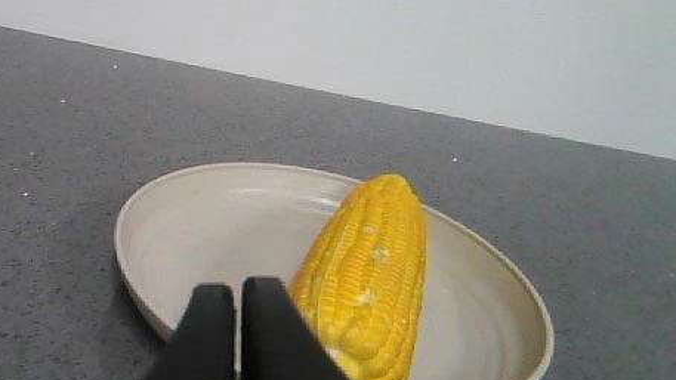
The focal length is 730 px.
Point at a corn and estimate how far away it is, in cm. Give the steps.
Location: (370, 278)
Edge pixels: (297, 274), (423, 296)
Apparent span = √((423 - 297)² + (296 - 274)²) = 128 px
Real span ≈ 5.7 cm
Distance from the camera = focal length × real span / apparent span = 730 × 5.7 / 128 = 32.5 cm
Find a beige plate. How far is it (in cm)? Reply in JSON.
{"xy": [206, 222], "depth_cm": 40.5}
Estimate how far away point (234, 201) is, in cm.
43.2
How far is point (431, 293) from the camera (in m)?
0.385
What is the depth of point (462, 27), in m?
0.691
